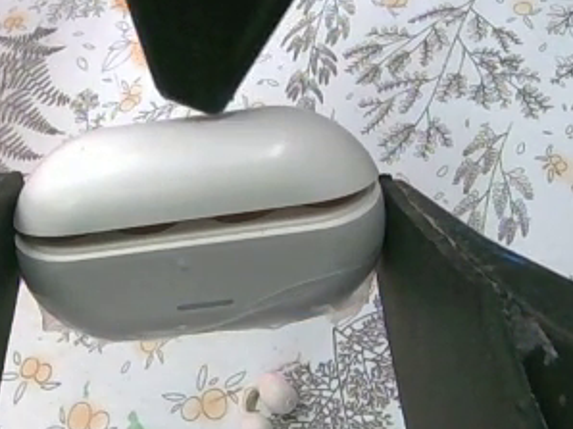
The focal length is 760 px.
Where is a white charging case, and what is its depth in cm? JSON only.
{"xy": [237, 220], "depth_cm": 12.8}
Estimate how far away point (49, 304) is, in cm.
13.3
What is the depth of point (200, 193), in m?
0.126
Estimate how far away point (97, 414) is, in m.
0.326
